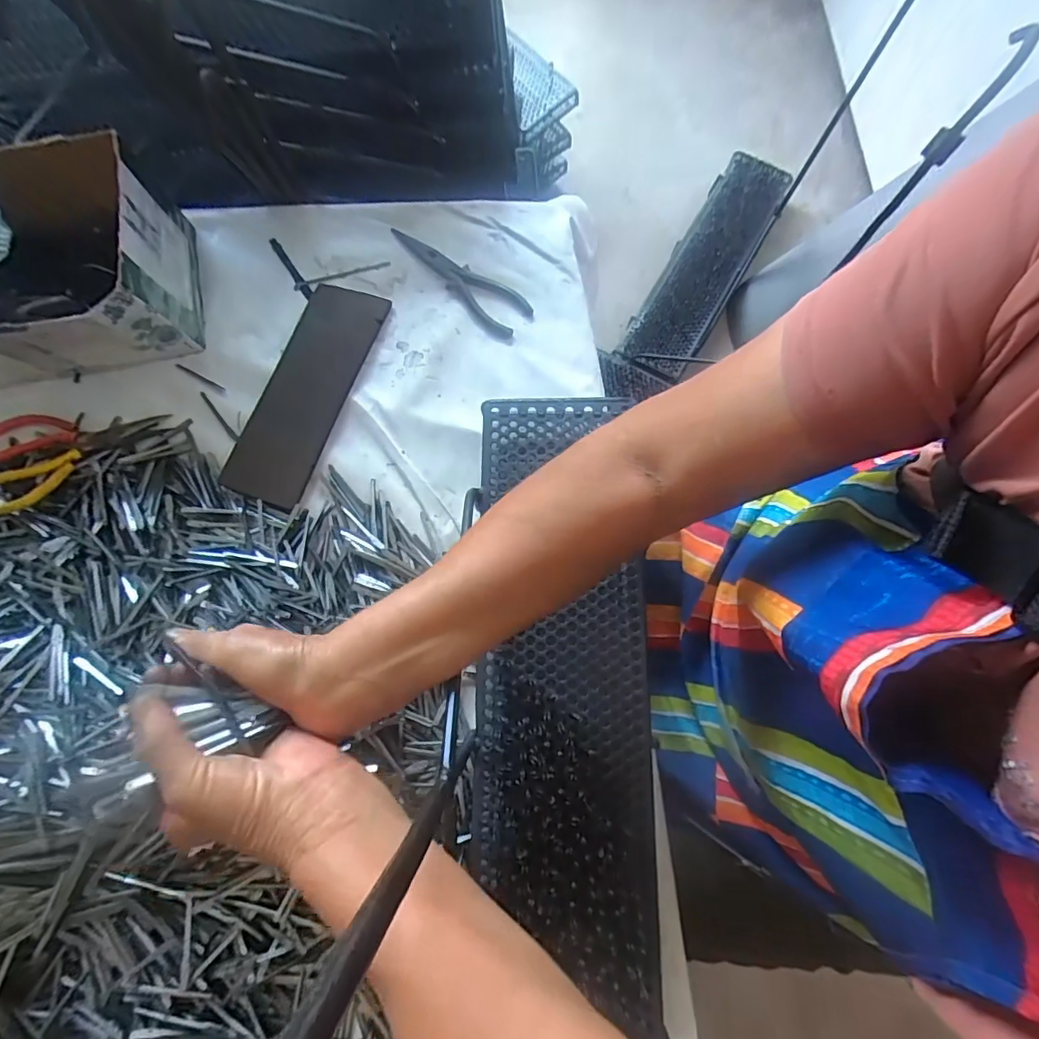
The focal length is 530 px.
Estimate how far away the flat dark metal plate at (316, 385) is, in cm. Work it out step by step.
Edges: (357, 291), (254, 498)
True size parallel to the image plane ≈ 24.7 cm
Size in pixels = sqrt((357 - 254)^2 + (498 - 291)^2) = 231 px
Distance from the camera = focal length * true size / size in pixels = 530 * 24.7 / 231 = 56.7 cm
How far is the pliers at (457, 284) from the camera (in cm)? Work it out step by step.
Edges: (394, 228), (508, 340)
True size parallel to the image plane ≈ 18.3 cm
Size in pixels = sqrt((508 - 394)^2 + (340 - 228)^2) = 160 px
Distance from the camera = focal length * true size / size in pixels = 530 * 18.3 / 160 = 60.6 cm
